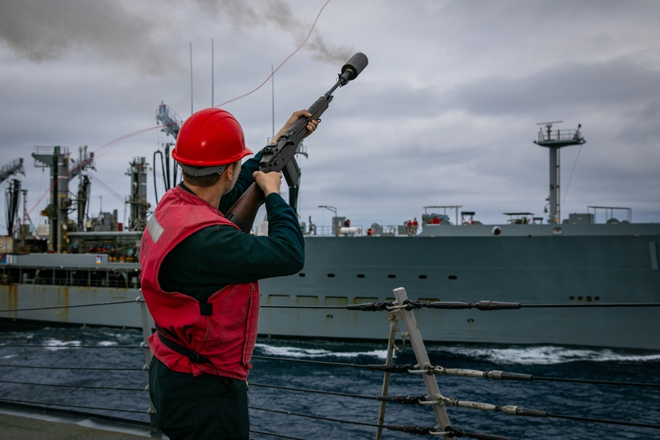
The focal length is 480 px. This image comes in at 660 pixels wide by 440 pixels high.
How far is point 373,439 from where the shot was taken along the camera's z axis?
891 centimetres

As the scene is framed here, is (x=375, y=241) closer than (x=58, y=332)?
Yes

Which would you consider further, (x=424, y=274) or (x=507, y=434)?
(x=424, y=274)

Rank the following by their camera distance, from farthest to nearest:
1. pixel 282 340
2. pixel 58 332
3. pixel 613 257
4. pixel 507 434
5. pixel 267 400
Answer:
pixel 58 332
pixel 282 340
pixel 613 257
pixel 267 400
pixel 507 434

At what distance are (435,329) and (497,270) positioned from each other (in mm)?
2833

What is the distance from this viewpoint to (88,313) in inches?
838

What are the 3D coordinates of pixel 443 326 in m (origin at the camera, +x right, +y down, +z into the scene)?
(3.73, 3.52, 15.69)

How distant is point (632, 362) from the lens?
45.8ft

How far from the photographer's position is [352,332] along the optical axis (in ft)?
54.0

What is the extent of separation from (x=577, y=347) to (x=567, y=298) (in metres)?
1.71

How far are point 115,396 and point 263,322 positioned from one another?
6.33m

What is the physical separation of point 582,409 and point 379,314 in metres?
6.93

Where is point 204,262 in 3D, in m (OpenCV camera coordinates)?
(-0.36, 0.12, 1.38)

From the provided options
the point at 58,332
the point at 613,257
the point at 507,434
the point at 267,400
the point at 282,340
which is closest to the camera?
the point at 507,434

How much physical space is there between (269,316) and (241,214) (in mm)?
16252

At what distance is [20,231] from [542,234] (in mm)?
27054

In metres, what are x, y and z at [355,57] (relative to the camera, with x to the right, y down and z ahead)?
(0.13, -0.81, 2.38)

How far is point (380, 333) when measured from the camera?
641 inches

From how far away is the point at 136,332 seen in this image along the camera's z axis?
67.4ft

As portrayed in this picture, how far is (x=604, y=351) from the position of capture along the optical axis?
14750 mm

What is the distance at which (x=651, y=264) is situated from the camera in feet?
46.3

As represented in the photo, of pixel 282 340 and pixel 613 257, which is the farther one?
pixel 282 340

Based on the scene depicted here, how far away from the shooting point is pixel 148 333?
2885 mm
